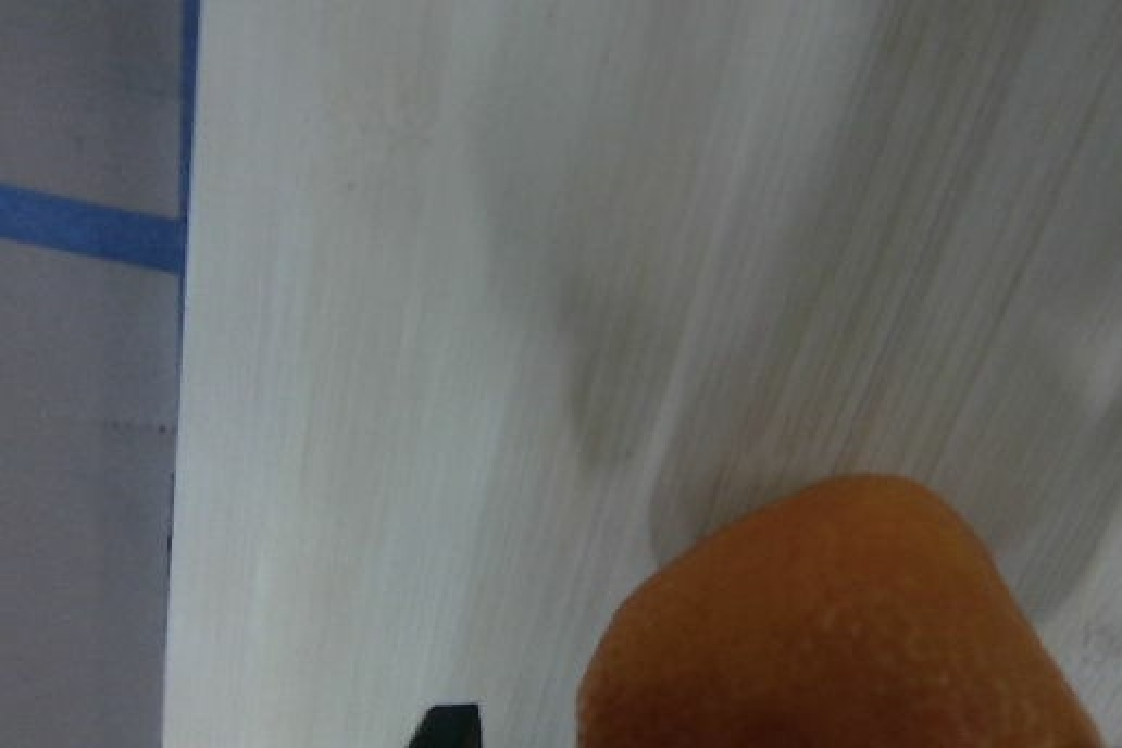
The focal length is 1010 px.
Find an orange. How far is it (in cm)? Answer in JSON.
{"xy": [838, 692], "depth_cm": 13.4}
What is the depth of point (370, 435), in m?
0.174
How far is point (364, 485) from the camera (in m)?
0.178
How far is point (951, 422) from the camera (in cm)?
17.3
